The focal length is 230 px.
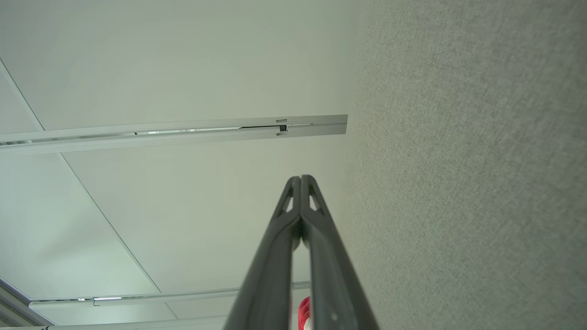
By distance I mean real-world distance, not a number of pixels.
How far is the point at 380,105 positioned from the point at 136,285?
4.912ft

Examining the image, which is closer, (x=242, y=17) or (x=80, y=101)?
(x=242, y=17)

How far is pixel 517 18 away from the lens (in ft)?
0.361

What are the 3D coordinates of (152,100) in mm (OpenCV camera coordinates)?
(-430, -197, 681)

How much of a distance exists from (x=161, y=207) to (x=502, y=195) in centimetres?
105.7

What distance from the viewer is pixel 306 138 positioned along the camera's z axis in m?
0.791

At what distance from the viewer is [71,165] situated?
783mm

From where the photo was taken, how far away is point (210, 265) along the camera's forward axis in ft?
3.882

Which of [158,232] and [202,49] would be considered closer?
[202,49]

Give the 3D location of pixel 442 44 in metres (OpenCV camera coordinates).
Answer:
(0.108, -0.088, 0.162)

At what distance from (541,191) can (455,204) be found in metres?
0.056

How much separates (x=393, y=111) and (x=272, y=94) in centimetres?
51.5

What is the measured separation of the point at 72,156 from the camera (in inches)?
30.11

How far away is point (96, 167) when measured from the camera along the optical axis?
797 mm

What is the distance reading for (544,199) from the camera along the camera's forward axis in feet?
0.345

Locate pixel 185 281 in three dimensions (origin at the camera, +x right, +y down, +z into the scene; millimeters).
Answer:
(-606, 653, 1257)

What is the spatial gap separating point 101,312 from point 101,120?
123.2 cm

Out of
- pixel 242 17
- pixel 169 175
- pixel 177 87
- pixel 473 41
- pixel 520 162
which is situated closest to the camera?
pixel 520 162

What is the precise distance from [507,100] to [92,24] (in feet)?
2.745

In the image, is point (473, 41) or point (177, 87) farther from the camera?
point (177, 87)

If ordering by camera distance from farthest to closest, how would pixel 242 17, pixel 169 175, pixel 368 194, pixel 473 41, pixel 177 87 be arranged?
pixel 169 175 > pixel 177 87 > pixel 242 17 > pixel 368 194 > pixel 473 41

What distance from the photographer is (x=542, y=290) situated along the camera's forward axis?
0.353 ft

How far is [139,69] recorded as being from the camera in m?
0.628
